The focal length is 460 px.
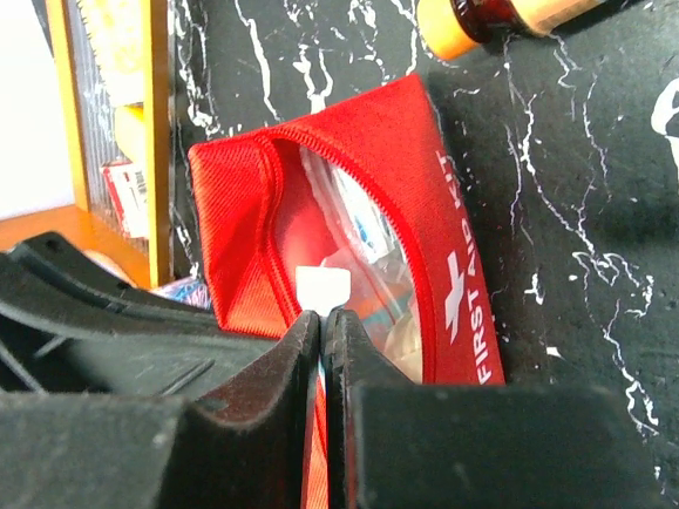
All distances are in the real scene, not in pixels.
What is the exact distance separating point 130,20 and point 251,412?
39.7 cm

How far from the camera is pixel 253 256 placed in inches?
6.57

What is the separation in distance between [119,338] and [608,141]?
203 millimetres

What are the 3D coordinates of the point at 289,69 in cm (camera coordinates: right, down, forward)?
(-3.2, -11.6, 29.2)

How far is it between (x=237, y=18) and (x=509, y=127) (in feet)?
0.656

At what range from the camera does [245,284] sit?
168 millimetres

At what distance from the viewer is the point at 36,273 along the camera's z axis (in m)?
0.175

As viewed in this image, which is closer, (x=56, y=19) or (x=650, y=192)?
(x=650, y=192)

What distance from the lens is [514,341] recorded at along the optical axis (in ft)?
0.802

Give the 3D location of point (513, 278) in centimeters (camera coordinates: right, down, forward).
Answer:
(8.9, 1.2, 23.3)

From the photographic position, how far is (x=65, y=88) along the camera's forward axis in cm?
47.9

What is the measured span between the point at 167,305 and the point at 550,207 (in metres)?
0.173

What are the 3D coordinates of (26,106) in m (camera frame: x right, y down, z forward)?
(-0.348, -0.165, 0.520)

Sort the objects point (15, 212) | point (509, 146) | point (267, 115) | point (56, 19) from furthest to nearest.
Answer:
point (15, 212)
point (56, 19)
point (267, 115)
point (509, 146)

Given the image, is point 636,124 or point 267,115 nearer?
point 636,124

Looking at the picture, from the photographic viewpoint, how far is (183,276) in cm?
48.5

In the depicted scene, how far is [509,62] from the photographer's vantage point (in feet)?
0.663

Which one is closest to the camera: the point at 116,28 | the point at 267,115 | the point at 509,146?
the point at 509,146

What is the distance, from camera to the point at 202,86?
35.8cm

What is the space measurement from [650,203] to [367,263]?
11.7cm

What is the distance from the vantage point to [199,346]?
0.170 m

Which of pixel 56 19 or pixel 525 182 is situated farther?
pixel 56 19

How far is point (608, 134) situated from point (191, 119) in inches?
12.18
